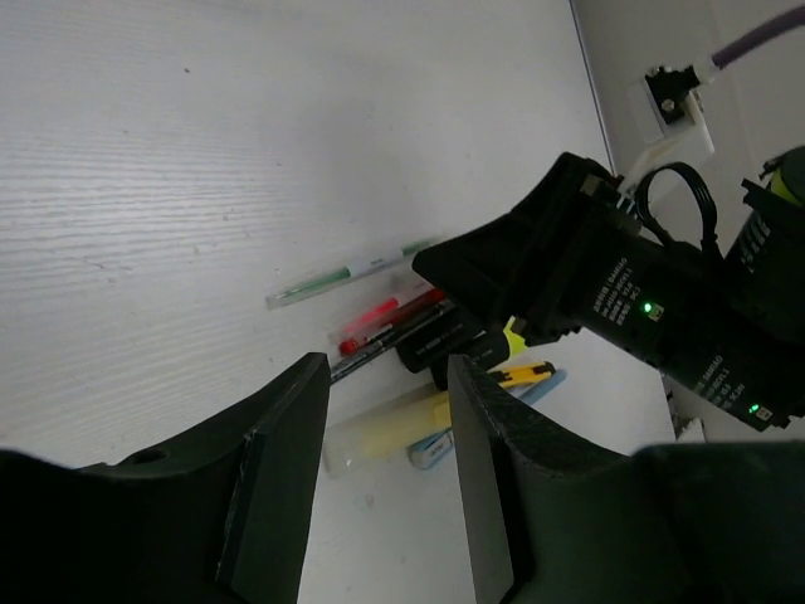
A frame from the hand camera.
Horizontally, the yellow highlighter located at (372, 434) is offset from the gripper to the left.
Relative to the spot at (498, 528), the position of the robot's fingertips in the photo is higher.
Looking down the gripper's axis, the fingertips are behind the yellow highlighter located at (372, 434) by 4.8 centimetres.
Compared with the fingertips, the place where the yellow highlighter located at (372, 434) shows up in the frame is lower.
